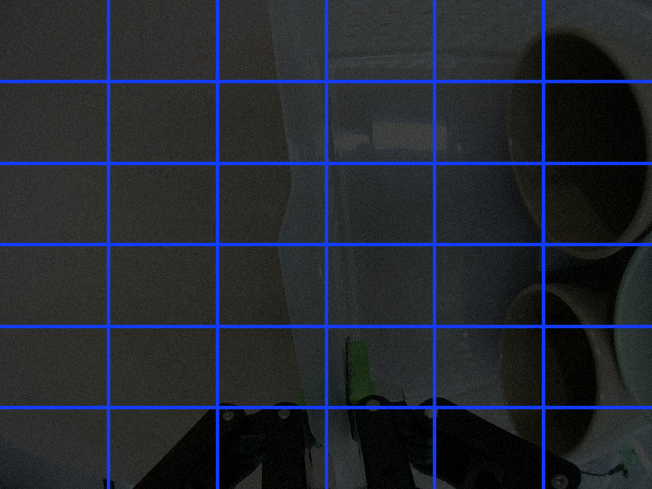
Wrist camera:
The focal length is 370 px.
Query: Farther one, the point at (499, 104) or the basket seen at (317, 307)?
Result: The point at (499, 104).
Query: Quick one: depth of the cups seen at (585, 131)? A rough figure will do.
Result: About 137 millimetres.
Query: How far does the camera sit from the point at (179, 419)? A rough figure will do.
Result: About 237 millimetres.
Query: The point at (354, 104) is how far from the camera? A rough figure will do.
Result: About 168 millimetres.
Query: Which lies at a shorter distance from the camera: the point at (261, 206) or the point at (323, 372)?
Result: The point at (323, 372).
